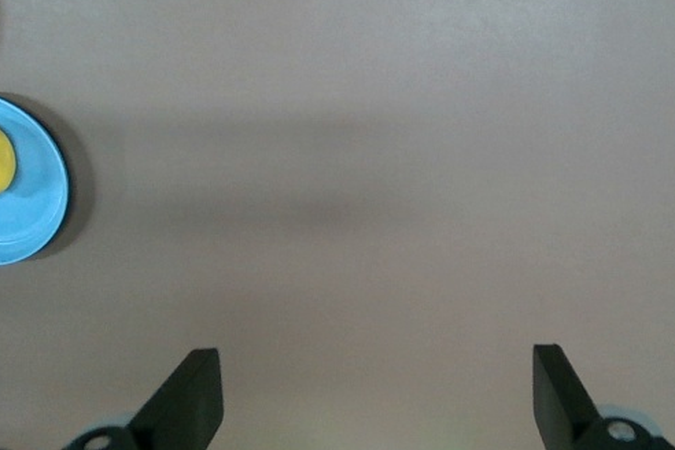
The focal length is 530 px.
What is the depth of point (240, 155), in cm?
59.6
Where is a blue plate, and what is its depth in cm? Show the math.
Pixel: (13, 225)
Edge pixels: (19, 109), (19, 259)
Apparent span = 259 - 109 = 150 px
Physical span ≈ 16.9 cm
Distance = focal length · physical span / apparent span = 530 · 16.9 / 150 = 59.7 cm
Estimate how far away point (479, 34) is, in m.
0.572
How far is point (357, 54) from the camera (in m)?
0.574
